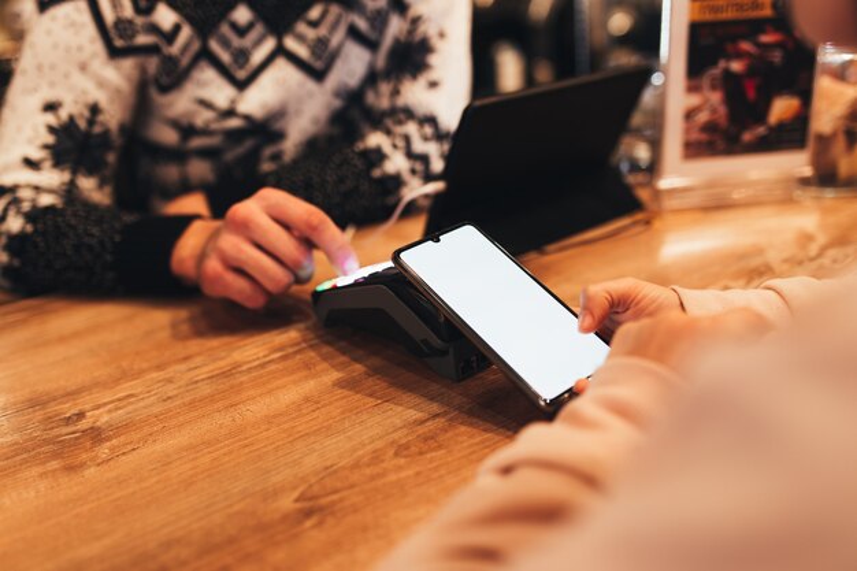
> Which is at a greater distance from the camera, the tablet at pixel (541, 162) or the smartphone at pixel (503, 311)?
the tablet
> Roughly how long would you say the tablet at pixel (541, 162) is (mm)?
231mm
> Please compute the straight-line distance between the smartphone at pixel (503, 311) and the tablet at pixel (541, 162). Report lengths in mm.
239mm
